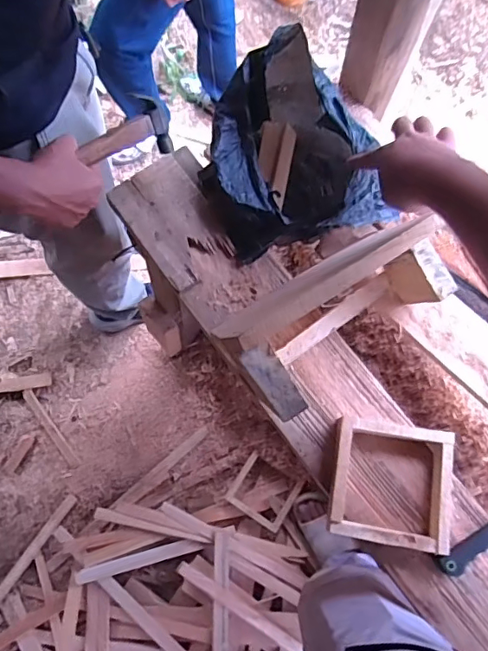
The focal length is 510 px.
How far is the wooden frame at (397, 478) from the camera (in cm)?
67.9
